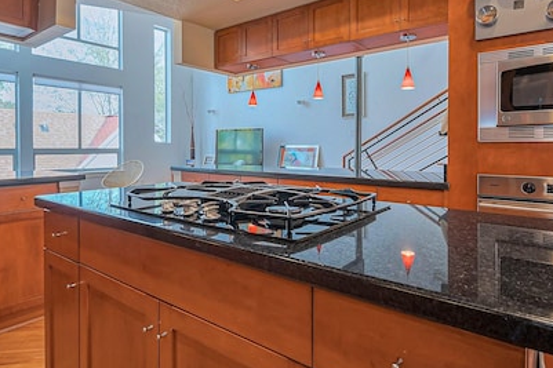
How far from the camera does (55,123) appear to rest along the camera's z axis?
17.8 feet

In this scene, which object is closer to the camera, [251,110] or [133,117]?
[133,117]

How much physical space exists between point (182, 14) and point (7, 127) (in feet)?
10.1

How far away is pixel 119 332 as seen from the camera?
1212 millimetres

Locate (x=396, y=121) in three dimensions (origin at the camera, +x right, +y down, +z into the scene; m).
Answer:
(1.95, -1.03, 6.19)

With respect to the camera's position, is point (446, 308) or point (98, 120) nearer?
point (446, 308)

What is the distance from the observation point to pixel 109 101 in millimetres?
6081

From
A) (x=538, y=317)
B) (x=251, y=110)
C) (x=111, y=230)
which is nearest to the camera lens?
(x=538, y=317)

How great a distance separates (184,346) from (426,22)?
8.15ft

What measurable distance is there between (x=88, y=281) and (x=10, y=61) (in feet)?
15.8

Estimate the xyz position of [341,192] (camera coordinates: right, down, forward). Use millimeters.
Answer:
(231, 24, 1385)

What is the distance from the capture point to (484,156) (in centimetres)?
200

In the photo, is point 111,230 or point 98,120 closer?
point 111,230

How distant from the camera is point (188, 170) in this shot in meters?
4.13

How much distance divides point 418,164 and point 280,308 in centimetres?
571

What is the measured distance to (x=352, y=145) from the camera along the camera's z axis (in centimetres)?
652

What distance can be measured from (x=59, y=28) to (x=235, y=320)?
2.55m

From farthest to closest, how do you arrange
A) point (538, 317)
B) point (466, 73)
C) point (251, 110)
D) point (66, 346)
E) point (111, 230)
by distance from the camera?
point (251, 110), point (466, 73), point (66, 346), point (111, 230), point (538, 317)

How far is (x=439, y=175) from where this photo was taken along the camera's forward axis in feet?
9.79

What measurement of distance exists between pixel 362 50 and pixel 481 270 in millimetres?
2838

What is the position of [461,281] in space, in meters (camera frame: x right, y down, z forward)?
(0.30, 0.15, 0.64)

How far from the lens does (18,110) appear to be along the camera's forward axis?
494cm

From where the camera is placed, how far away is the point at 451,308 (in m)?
0.56
